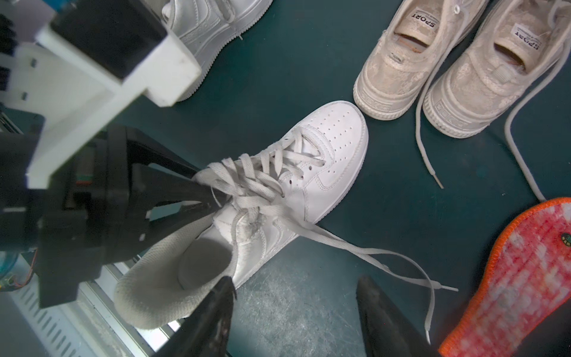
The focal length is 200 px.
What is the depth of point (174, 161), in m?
0.15
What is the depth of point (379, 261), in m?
0.24
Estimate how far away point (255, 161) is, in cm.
19.9
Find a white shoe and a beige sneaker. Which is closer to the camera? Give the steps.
White shoe: pixel (427, 26), depth ~ 23.1 cm
Beige sneaker: pixel (516, 47), depth ~ 20.9 cm
Comparison: 20.9 < 23.1
Closer: beige sneaker
